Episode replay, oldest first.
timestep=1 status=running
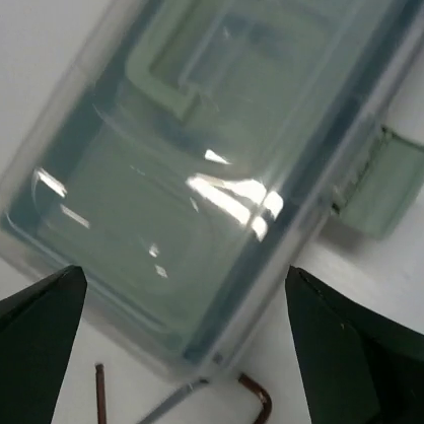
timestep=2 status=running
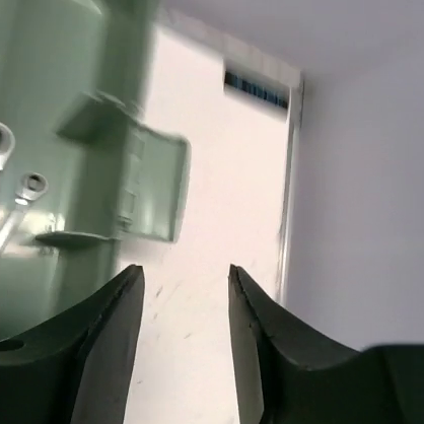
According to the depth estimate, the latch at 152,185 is 327mm from the camera.
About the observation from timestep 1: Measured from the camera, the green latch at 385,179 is 326mm away.
